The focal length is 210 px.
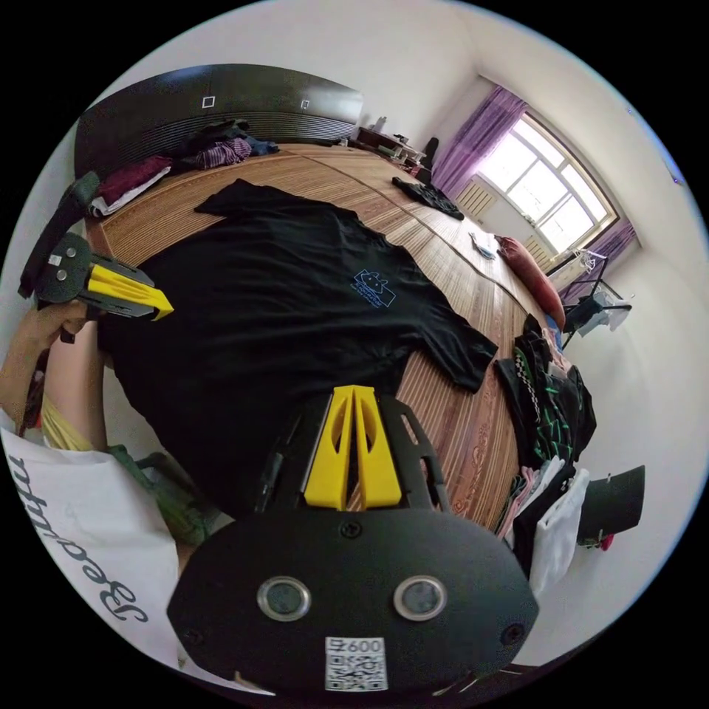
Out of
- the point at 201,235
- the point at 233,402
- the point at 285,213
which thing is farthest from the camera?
the point at 285,213

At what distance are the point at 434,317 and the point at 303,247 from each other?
448 millimetres

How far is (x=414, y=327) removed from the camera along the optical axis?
563mm

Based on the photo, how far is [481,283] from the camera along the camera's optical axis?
0.876 metres

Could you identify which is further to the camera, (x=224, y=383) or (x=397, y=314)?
(x=397, y=314)

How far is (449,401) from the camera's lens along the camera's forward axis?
0.505m

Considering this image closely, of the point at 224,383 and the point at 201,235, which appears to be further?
the point at 201,235

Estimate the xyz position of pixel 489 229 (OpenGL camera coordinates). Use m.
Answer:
(2.803, 2.793, -3.310)

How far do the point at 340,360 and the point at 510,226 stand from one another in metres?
5.053

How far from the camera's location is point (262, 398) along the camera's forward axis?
0.359 m

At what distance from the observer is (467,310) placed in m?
0.721

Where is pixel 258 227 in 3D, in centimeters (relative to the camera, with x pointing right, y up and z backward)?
(-28.7, 40.5, -50.9)

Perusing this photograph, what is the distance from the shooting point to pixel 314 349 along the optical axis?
43.2 cm

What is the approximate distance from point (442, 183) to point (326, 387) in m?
5.073

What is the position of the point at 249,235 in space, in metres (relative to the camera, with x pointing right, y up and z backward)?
(-0.302, 0.364, -0.488)

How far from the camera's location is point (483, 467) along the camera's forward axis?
427mm

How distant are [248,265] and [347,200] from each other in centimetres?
60.8

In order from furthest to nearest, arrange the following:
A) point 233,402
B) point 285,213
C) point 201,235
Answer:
point 285,213
point 201,235
point 233,402

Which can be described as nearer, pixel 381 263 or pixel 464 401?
pixel 464 401

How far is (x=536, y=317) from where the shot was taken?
3.295 ft

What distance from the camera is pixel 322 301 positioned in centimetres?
48.9

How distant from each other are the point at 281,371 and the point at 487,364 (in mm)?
587

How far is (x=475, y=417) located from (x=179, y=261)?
873 mm
